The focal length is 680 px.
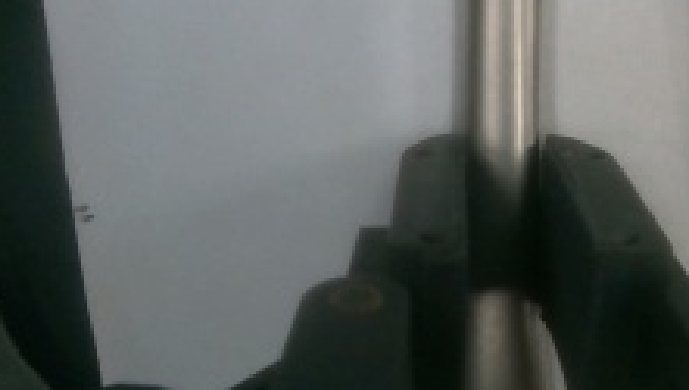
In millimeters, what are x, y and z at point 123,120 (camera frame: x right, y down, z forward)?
(-35, -12, 114)

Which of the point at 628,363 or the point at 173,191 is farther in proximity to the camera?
the point at 173,191

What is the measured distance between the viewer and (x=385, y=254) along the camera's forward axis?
75 millimetres

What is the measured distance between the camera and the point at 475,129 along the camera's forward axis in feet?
0.291

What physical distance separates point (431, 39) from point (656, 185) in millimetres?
43

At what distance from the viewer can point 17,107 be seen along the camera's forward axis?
0.549 ft

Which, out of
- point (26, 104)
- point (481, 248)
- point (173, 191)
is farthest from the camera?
point (26, 104)

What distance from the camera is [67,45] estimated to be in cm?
11.3

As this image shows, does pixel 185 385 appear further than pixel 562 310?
Yes

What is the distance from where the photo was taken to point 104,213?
11.6 centimetres

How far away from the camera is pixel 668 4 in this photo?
100 millimetres

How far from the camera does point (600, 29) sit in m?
0.102

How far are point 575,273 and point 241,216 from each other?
0.191ft

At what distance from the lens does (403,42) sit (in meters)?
0.106

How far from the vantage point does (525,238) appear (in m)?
0.088

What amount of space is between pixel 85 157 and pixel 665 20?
9.6cm

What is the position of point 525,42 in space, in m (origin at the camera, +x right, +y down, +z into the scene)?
(0.025, -0.022, 0.092)

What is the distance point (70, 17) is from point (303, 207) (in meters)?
0.048

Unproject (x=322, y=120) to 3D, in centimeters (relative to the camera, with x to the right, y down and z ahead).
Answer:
(-0.3, -1.2, 11.0)

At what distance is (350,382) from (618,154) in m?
0.067

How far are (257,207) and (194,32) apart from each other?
0.030 meters

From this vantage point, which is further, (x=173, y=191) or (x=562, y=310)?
(x=173, y=191)

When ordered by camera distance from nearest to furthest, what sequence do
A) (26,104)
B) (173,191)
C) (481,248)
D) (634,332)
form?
1. (634,332)
2. (481,248)
3. (173,191)
4. (26,104)
